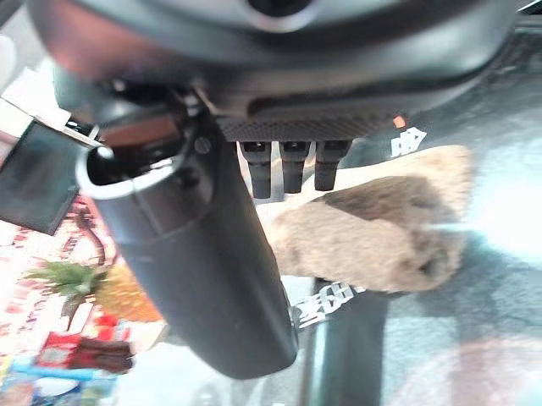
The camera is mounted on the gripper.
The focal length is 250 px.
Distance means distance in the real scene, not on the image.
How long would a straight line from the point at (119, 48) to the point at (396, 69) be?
0.049 metres
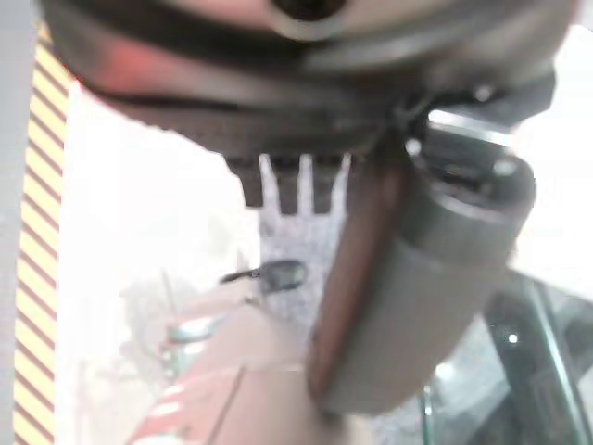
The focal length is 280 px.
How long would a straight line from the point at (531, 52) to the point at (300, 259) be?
0.635 metres
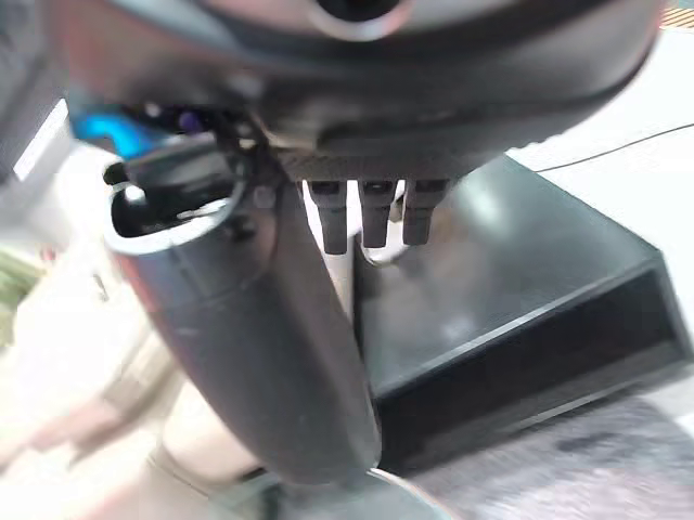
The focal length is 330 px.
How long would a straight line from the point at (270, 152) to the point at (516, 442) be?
0.551 metres
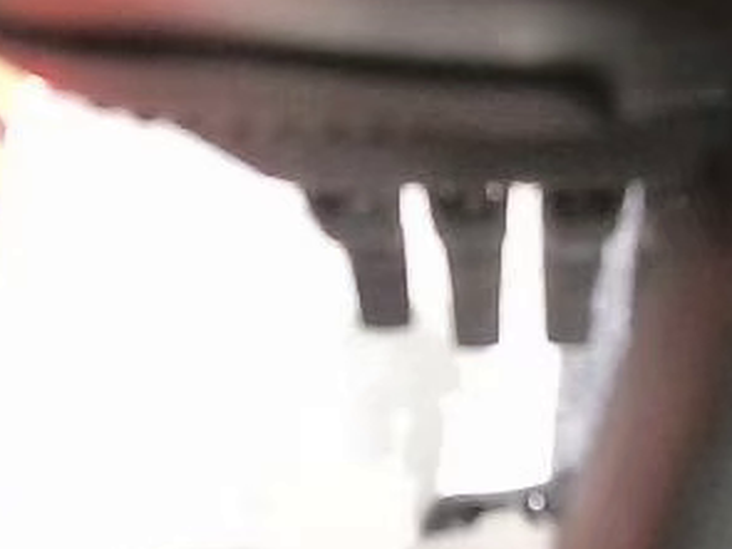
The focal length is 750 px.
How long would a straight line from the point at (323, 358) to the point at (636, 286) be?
0.465 metres
